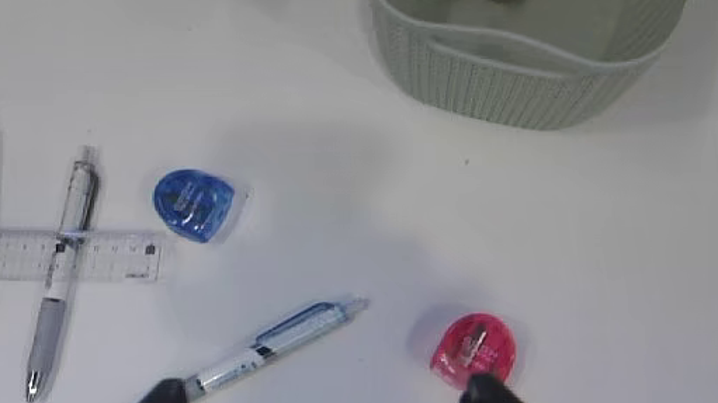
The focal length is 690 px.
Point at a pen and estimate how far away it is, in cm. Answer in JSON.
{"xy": [85, 180], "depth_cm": 39.7}
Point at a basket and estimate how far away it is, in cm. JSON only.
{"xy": [540, 61], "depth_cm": 31.8}
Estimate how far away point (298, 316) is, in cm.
36.7
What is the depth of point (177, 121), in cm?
41.6
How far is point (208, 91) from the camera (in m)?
0.422
